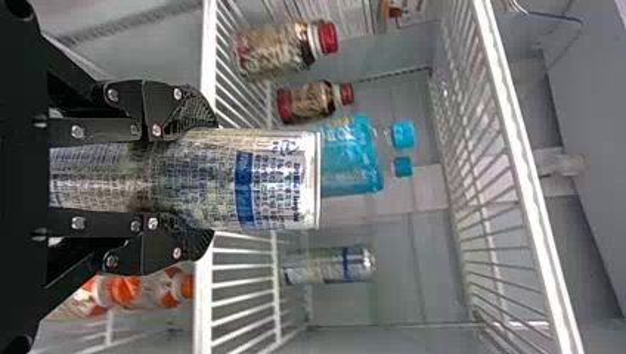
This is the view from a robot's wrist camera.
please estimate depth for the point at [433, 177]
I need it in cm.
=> 59 centimeters
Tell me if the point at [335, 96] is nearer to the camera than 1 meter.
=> Yep
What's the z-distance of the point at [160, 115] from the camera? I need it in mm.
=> 138 millimeters
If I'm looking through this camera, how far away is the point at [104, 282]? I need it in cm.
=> 38 centimeters
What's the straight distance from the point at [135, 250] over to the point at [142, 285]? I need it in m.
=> 0.44 meters
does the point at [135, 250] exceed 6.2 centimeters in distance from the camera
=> Yep
